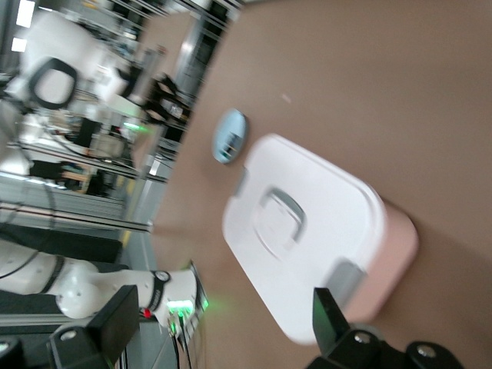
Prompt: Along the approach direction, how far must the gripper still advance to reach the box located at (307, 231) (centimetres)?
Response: 25.8

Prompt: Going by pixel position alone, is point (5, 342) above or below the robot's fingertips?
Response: below

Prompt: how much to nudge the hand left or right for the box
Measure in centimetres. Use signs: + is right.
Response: +9.9

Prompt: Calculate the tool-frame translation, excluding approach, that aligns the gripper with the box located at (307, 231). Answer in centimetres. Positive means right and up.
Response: +9.9, -3.5

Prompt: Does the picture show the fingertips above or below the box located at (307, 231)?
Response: below

